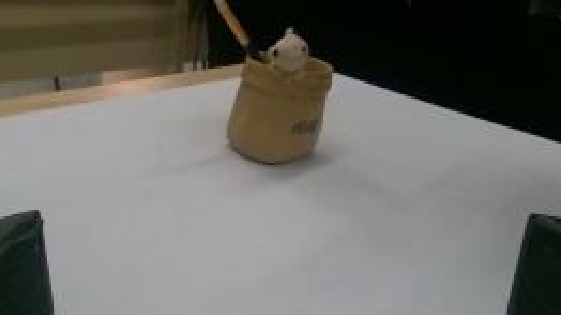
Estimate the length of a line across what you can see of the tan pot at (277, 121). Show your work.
Physical size ≈ 7.1 cm
Edge pixels: (267, 161), (286, 73)
Size in the image = sqrt((286 - 267)^2 + (161 - 73)^2) = 90 px
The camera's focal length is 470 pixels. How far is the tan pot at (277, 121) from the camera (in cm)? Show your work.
Depth = focal length * physical size / size in the image = 470 * 7.1 / 90 = 37.1 cm
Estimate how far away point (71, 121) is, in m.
0.422
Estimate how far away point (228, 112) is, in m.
0.493
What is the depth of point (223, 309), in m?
0.238
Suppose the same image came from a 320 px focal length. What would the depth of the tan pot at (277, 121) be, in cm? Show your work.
Depth = focal length * physical size / size in the image = 320 * 7.1 / 90 = 25.2 cm
